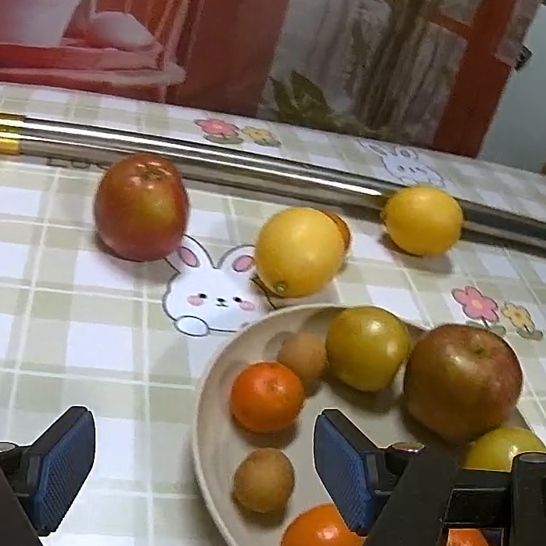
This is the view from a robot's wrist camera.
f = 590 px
If the yellow citrus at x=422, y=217 were shoved to the left across the picture, would it head toward the middle or the edge?
the middle
If x were measured leftward from the right edge, which of the yellow citrus and the image centre would have the higher x, the object or the centre?
the centre
